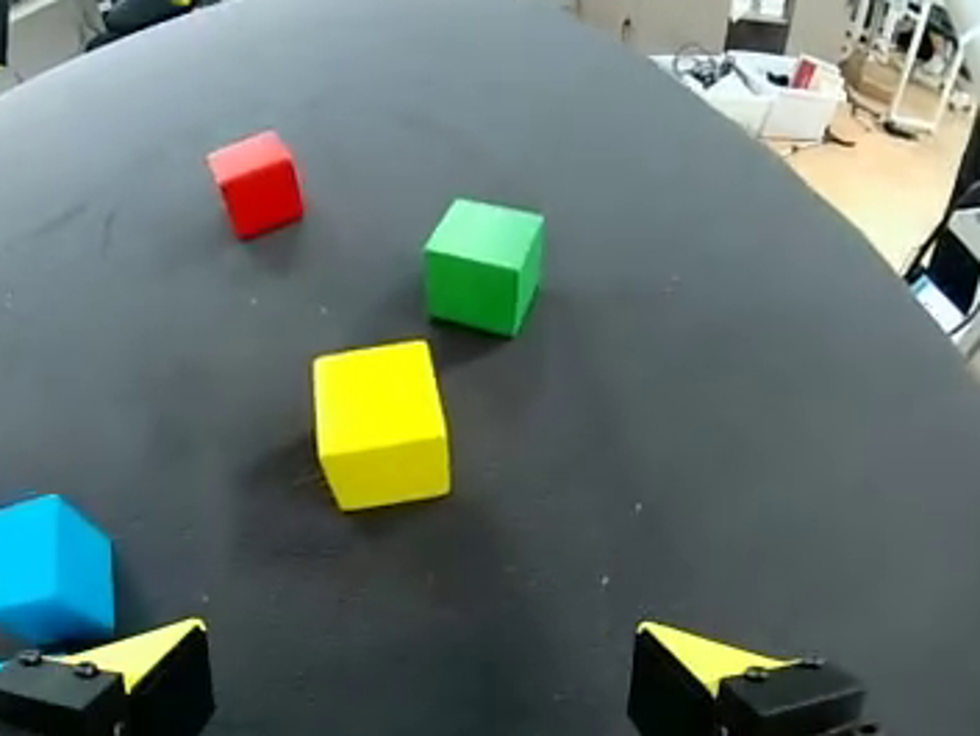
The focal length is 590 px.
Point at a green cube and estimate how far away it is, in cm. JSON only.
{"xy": [481, 259], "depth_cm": 16.6}
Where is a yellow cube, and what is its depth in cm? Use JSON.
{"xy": [381, 426], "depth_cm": 13.7}
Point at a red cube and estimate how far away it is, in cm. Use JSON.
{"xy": [259, 176], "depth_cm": 20.8}
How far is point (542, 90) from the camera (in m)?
0.289
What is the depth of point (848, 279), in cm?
19.7
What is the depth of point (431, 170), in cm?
24.6
